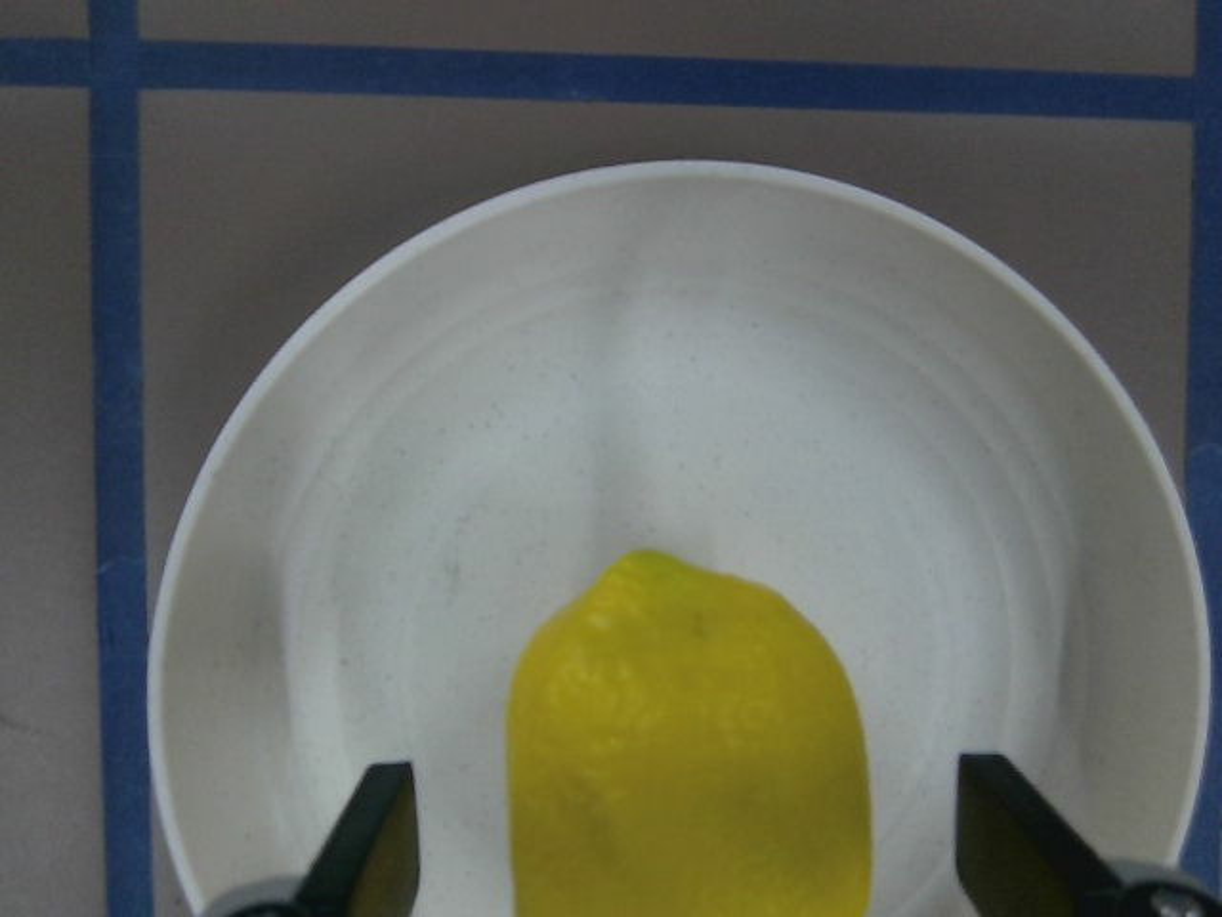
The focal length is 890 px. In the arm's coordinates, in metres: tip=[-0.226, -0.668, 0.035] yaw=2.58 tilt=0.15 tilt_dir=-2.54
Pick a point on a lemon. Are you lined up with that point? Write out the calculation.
Lemon: at (690, 782)
Going straight down, the gripper lands at: (680, 778)
Offset right in the image ≈ -0.002 m
Offset up in the image ≈ 0.011 m
Image right, in the arm's axes = (cos(yaw), sin(yaw)) = (cos(2.58), sin(2.58)) = (-0.846, 0.533)
Image up, in the arm's axes = (-sin(yaw), cos(yaw)) = (-0.533, -0.846)
Move = offset right × image right + offset up × image up = -0.002 × (-0.846, 0.533) + 0.011 × (-0.533, -0.846) = (-0.004, -0.010) m
Goal = tip + move = (-0.226, -0.668) + (-0.004, -0.010) = (-0.230, -0.678) m
Length of the move = √((-0.004)² + (-0.010)²) = 0.011 m
Lined up (within 0.02 m)? 0.011 < 0.02, so yes
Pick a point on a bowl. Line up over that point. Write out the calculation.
Bowl: at (749, 371)
Going straight down, the gripper lands at: (680, 778)
Offset right in the image ≈ 0.019 m
Offset up in the image ≈ 0.076 m
Image right, in the arm's axes = (cos(yaw), sin(yaw)) = (cos(2.58), sin(2.58)) = (-0.846, 0.533)
Image up, in the arm's axes = (-sin(yaw), cos(yaw)) = (-0.533, -0.846)
Move = offset right × image right + offset up × image up = 0.019 × (-0.846, 0.533) + 0.076 × (-0.533, -0.846) = (-0.057, -0.054) m
Goal = tip + move = (-0.226, -0.668) + (-0.057, -0.054) = (-0.283, -0.722) m
Length of the move = √((-0.057)² + (-0.054)²) = 0.079 m
Lined up before moving (within 0.02 m)? 0.079 ≥ 0.02, so no
